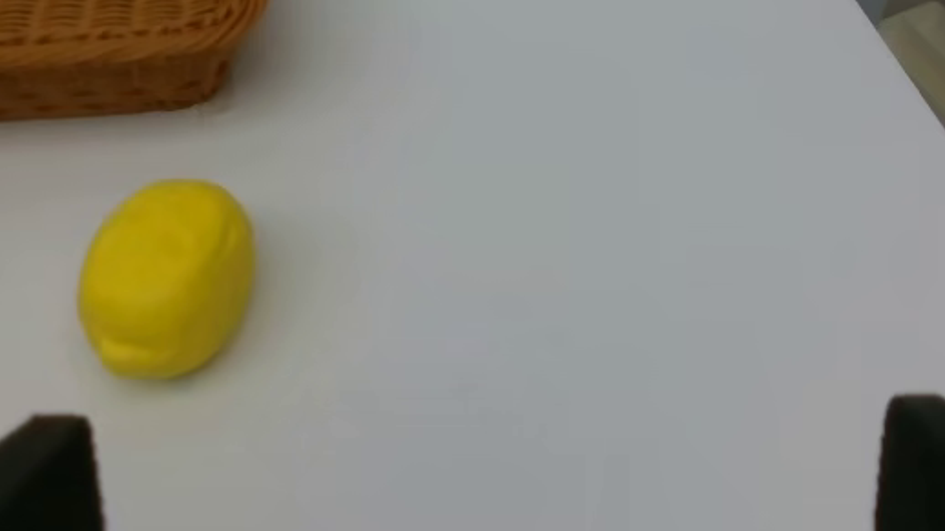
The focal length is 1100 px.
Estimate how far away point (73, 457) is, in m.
0.112
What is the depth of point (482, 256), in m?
0.474
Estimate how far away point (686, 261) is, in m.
0.469
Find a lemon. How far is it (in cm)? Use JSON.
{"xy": [165, 278], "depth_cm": 40.2}
